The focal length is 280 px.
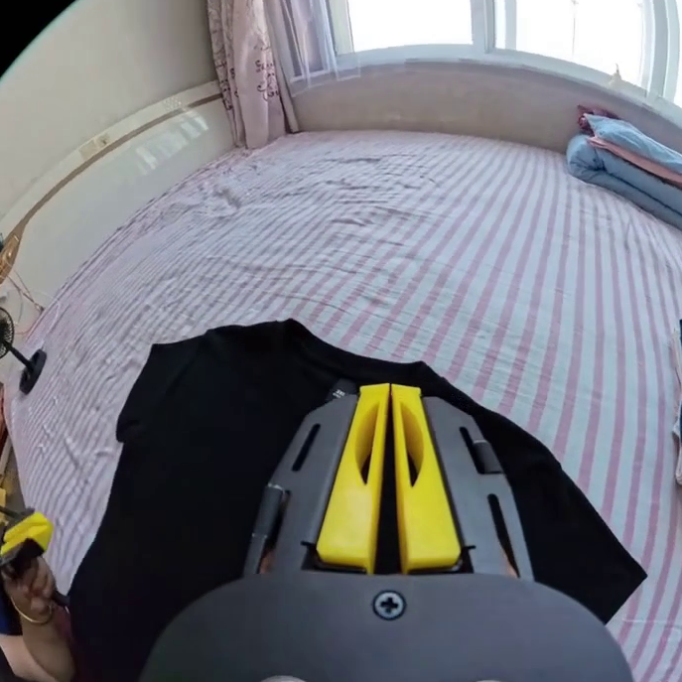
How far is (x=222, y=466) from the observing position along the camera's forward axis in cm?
34.7

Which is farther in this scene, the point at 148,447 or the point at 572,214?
the point at 572,214

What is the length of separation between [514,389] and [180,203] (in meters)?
1.616

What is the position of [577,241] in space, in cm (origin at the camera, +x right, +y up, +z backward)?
(53.3, 26.4, -48.7)

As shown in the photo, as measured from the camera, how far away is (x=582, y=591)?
13.3 centimetres

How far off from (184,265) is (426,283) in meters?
0.702

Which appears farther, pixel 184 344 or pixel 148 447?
pixel 184 344

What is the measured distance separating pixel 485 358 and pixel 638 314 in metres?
0.362

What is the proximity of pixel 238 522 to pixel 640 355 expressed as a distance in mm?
662

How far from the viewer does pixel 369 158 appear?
1.023m

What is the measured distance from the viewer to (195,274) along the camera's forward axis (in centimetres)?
71.7

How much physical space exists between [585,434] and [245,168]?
1.740m

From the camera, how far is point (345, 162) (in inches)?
40.92

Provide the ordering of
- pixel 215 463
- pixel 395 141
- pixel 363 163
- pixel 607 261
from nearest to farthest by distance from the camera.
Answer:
pixel 215 463 < pixel 607 261 < pixel 363 163 < pixel 395 141

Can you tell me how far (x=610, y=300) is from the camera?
0.367 meters

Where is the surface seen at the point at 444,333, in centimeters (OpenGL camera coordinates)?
(15.4, 1.5, -40.1)

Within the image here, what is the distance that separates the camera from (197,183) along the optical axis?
1.412 meters

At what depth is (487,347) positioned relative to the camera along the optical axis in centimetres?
36.7

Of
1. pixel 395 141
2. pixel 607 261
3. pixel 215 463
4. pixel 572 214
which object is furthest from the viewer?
pixel 395 141

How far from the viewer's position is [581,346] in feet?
1.075

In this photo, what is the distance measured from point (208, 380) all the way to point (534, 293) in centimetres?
58.0

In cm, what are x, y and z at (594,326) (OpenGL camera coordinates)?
(41.7, 4.5, -34.4)

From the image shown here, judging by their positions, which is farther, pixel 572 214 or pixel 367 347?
pixel 572 214
